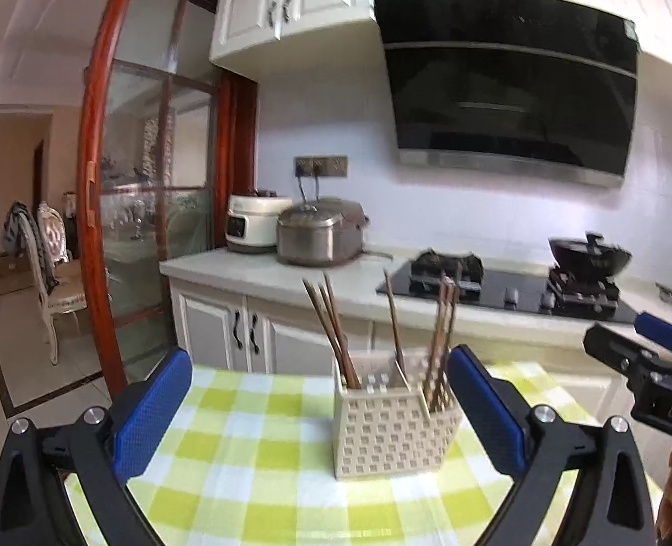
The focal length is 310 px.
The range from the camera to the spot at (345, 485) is 31.5 cm.
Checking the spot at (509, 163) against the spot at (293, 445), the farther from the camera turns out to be the spot at (509, 163).
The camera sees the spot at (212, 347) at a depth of 99.4 cm.
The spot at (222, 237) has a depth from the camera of 143.1 cm.
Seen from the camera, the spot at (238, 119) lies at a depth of 135.7 cm.
